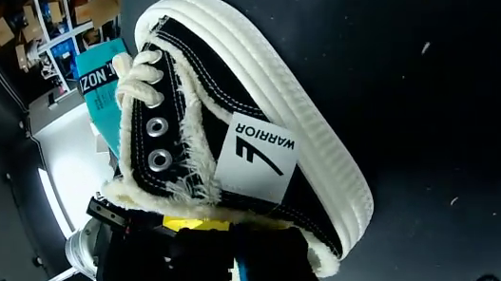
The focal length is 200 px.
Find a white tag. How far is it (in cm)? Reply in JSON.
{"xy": [258, 158], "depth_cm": 9.3}
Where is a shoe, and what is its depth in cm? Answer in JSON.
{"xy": [205, 69], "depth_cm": 10.8}
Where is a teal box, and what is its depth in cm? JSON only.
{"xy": [95, 69], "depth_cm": 37.9}
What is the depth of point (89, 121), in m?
2.940
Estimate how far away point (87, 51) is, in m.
0.389
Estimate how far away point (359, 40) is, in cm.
7.2
